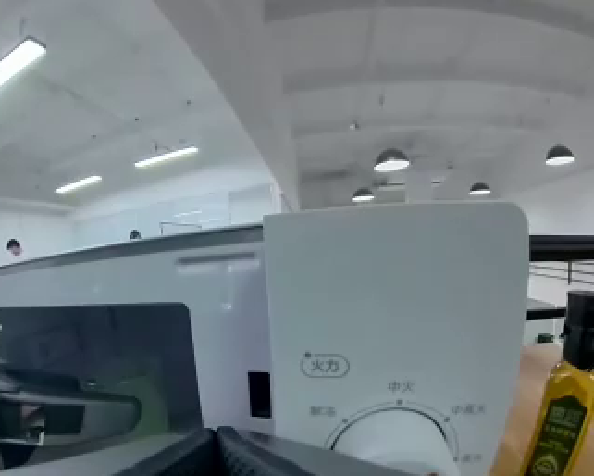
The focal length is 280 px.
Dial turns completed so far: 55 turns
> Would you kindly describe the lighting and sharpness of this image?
Brightly lit, slightly soft
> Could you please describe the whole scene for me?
A white appliance that looks like a microwave fills much of the view, with a dial and Chinese labels on its front panel. A bottle of yellow liquid with a dark cap stands to the right, and dark gripper parts show along the bottom edge. Behind them is a bright white room with ceiling lights and the tops of a couple of people's heads at the left.
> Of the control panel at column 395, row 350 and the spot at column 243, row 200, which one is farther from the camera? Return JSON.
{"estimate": "spot at column 243, row 200"}
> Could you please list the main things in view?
Microwave-like appliance, bottle, ceiling lamps, gripper, people's heads
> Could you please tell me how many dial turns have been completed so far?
So far, 55 dial turns have been completed.
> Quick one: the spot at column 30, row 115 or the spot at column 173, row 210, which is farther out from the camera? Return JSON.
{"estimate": "spot at column 173, row 210"}
